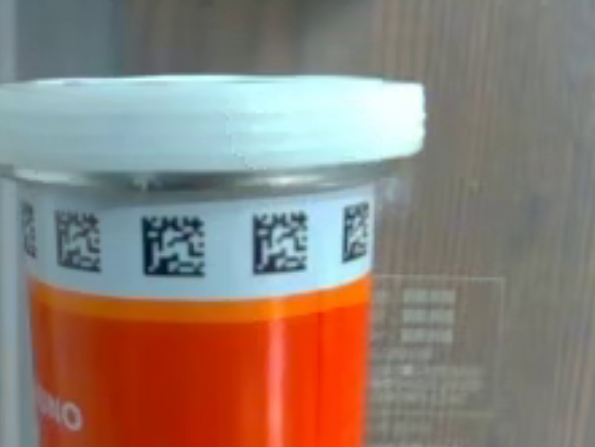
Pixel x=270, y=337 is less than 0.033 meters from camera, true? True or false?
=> False.
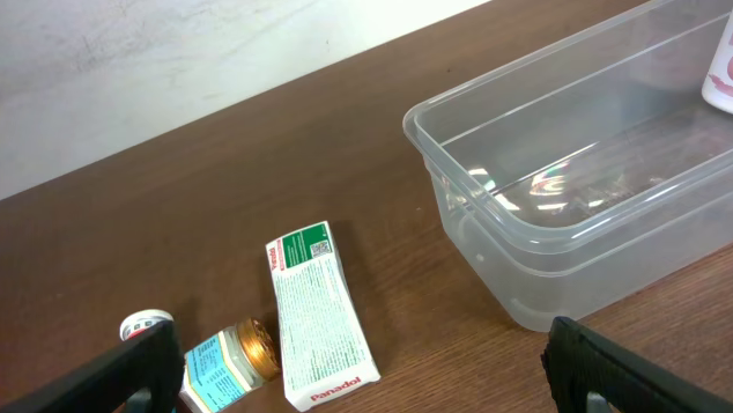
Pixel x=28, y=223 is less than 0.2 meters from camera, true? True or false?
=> False.
